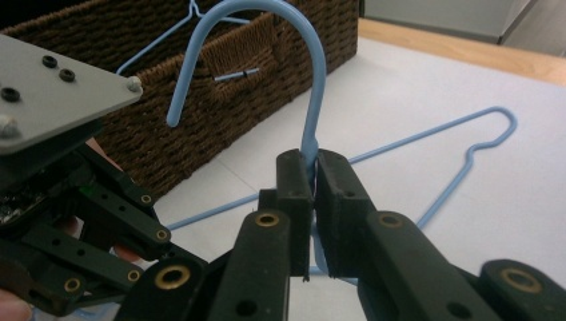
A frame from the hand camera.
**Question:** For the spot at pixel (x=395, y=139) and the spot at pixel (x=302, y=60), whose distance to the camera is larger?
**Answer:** The spot at pixel (x=302, y=60).

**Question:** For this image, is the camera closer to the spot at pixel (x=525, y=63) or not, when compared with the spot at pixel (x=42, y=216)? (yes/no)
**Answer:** No.

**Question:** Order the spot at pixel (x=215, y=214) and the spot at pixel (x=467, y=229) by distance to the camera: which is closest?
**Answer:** The spot at pixel (x=467, y=229).

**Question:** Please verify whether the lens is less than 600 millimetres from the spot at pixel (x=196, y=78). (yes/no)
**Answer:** Yes.

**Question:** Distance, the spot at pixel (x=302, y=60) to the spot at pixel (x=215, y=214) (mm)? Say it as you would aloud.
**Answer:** Two hundred two millimetres.

